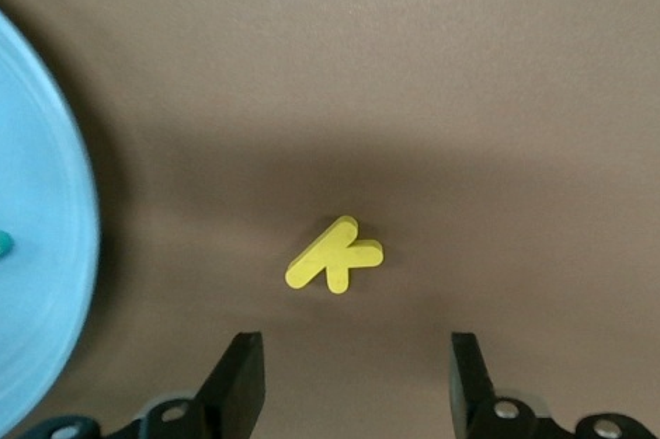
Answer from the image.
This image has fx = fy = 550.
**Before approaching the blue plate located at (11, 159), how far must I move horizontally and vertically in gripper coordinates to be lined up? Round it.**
Left 0.12 m and up 0.06 m

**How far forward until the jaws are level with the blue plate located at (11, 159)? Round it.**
About 0.03 m

